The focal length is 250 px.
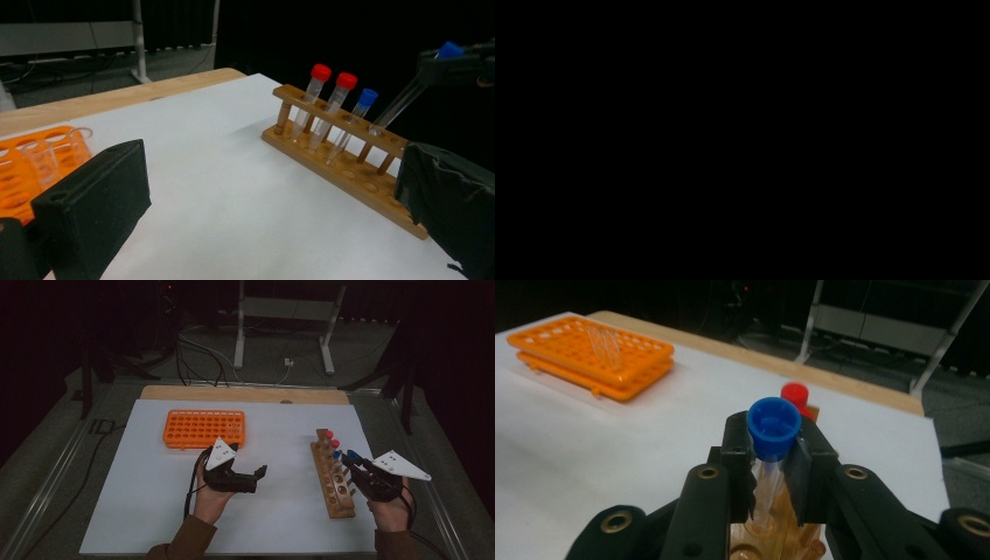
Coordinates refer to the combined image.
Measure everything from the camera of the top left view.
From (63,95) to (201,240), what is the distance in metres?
1.657

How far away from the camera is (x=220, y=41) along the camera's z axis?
1.488 meters

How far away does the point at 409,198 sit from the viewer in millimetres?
81

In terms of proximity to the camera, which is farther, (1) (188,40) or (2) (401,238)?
(1) (188,40)

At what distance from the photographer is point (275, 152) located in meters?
0.371

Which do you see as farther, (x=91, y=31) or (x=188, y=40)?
(x=188, y=40)

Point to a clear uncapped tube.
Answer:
[75, 142]

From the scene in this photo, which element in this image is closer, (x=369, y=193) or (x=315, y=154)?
(x=369, y=193)

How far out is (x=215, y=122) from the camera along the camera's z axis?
15.98 inches

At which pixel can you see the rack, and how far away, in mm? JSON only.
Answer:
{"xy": [344, 169], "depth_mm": 342}

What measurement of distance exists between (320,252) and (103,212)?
235mm

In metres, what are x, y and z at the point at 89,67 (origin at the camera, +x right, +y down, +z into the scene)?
(-1.136, -0.520, 1.808)

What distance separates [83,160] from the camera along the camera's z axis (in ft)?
0.764

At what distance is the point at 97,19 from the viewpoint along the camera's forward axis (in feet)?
5.664

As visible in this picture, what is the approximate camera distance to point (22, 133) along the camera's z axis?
313mm

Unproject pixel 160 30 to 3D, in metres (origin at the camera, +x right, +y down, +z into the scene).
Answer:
(-0.736, -0.938, 2.134)

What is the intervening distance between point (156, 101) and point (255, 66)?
3.450ft

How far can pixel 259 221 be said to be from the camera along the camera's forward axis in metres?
0.269

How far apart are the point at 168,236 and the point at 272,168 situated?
158mm
